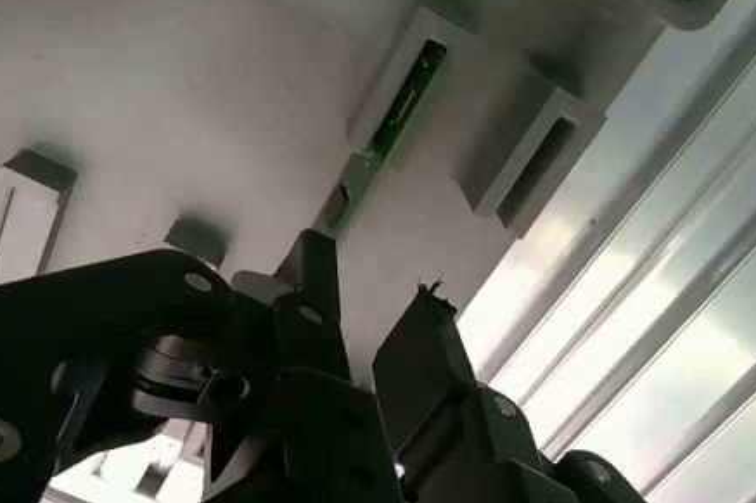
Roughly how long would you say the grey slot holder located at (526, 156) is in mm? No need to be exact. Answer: 33
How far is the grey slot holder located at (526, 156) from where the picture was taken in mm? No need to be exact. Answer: 165
